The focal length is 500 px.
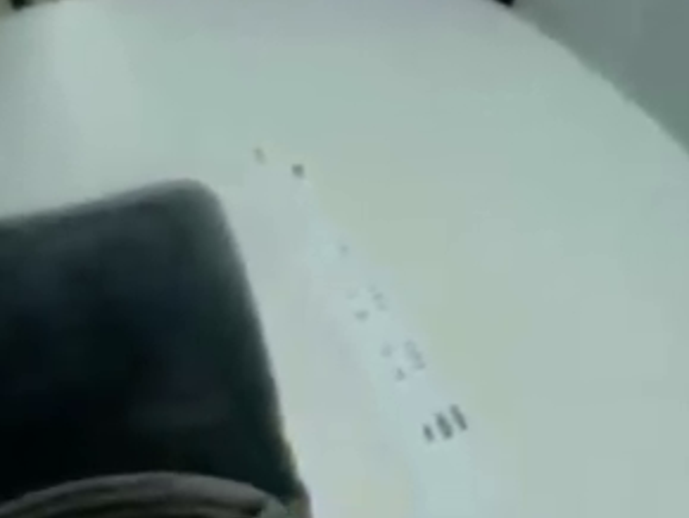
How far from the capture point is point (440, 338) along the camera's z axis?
0.928 feet

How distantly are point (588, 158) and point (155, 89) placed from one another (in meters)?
0.425

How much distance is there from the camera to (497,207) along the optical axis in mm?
378

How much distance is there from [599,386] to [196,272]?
0.843 ft

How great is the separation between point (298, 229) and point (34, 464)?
0.679 ft

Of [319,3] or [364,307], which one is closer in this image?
[364,307]

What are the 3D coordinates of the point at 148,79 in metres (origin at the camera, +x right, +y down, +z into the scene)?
(-0.174, -0.174, 0.426)

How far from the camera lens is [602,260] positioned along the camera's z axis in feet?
1.210

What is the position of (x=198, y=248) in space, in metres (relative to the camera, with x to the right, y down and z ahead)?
(-0.084, -0.007, 0.284)

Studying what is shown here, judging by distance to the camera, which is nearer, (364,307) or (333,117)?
(364,307)

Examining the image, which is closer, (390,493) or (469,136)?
(390,493)

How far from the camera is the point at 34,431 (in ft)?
0.614

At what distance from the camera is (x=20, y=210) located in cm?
29.2

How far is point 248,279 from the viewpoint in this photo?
28.4 cm

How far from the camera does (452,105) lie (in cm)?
47.9

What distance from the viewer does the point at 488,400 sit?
262 millimetres

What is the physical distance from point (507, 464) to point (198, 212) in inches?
9.19

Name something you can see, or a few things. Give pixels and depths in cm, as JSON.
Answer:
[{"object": "white table", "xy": [573, 286], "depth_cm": 34.0}, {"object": "dark grey towel", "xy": [84, 357], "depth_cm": 21.8}]
